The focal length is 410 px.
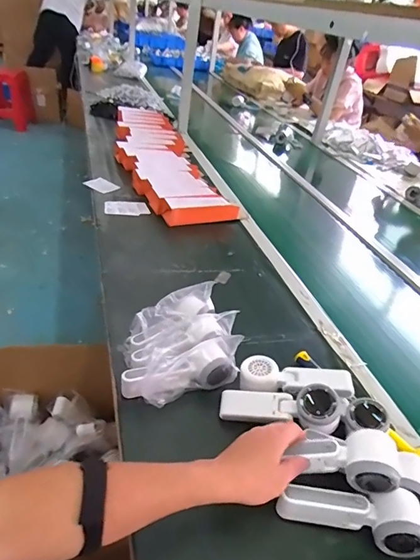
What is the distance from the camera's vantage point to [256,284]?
0.927m

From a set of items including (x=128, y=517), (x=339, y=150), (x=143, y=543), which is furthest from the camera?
(x=339, y=150)

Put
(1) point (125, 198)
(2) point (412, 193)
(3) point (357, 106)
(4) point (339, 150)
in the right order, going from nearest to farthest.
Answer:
(1) point (125, 198)
(2) point (412, 193)
(4) point (339, 150)
(3) point (357, 106)

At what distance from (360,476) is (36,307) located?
1935 mm

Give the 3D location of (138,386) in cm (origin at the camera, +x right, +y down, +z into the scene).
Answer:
(-10.5, 15.5, 59.9)

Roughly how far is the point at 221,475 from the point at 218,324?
0.290 m

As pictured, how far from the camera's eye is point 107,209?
3.662 feet

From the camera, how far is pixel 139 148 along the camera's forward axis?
1.396 m

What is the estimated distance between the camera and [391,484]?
0.463 m

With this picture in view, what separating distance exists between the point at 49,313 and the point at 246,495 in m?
1.848

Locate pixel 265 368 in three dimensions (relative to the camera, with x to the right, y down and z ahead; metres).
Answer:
(0.085, 0.136, 0.632)

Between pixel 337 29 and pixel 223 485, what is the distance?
2.700 feet

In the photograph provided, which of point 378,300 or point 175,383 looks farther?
point 378,300

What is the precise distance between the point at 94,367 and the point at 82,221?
175.8 centimetres

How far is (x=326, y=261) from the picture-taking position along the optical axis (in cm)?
201.9

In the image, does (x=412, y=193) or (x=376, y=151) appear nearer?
(x=412, y=193)

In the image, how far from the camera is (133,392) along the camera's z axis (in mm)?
606

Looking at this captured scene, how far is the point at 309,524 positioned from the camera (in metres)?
0.491

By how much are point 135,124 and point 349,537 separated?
61.91 inches

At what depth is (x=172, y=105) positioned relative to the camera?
8.672 feet

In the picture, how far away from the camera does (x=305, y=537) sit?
48.2cm

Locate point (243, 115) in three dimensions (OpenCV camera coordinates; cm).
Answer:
(20.9, -101.9, 253.9)
